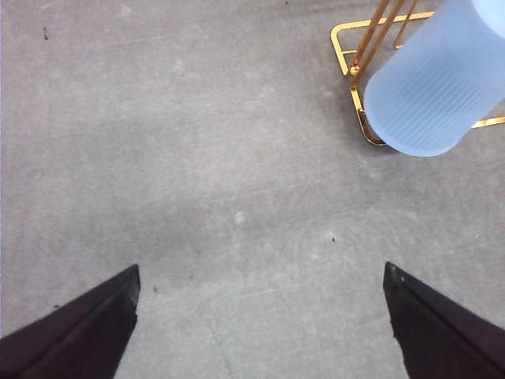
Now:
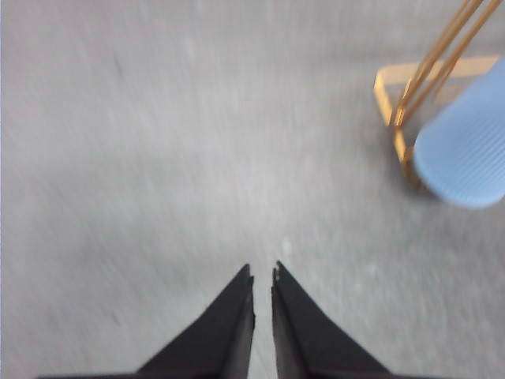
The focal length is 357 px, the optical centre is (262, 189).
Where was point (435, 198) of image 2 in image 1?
[395, 154]
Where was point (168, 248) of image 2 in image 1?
[110, 228]
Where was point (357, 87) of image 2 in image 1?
[313, 35]
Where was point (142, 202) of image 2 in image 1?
[78, 180]
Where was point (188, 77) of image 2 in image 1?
[123, 34]
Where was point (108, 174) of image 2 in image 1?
[38, 151]
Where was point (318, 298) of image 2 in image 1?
[273, 269]
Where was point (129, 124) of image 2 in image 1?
[59, 93]
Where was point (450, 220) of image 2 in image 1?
[411, 177]
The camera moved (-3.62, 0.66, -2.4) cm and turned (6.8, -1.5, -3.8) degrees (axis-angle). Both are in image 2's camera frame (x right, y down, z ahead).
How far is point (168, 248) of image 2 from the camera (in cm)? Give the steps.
Match in image 1: (110, 228)
Lens distortion: small
Corrected for the turn = (110, 228) rotated by (-6.8, 1.5, 3.8) degrees = (115, 261)
Parallax in x = 115 - 168 = -53 px
Pixels from centre = 115 - 262 = -147 px
Depth = (focal length · move right - pixels from centre · move ahead) / parallax = (357 · (-3.62) - (-147) · (-2.4)) / (-53) = (-1292.34 - 352.8) / (-53) = -1645.14 / (-53) = 31.0 cm
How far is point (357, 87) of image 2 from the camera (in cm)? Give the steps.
Match in image 1: (313, 35)
Lens distortion: small
Corrected for the turn = (313, 35) rotated by (-6.8, 1.5, 3.8) degrees = (329, 86)
Parallax in x = 329 - 357 = -28 px
Pixels from centre = 329 - 262 = 67 px
Depth = (focal length · move right - pixels from centre · move ahead) / parallax = (357 · (-3.62) - 67 · (-2.4)) / (-28) = (-1292.34 - (-160.8)) / (-28) = -1131.54 / (-28) = 40.4 cm
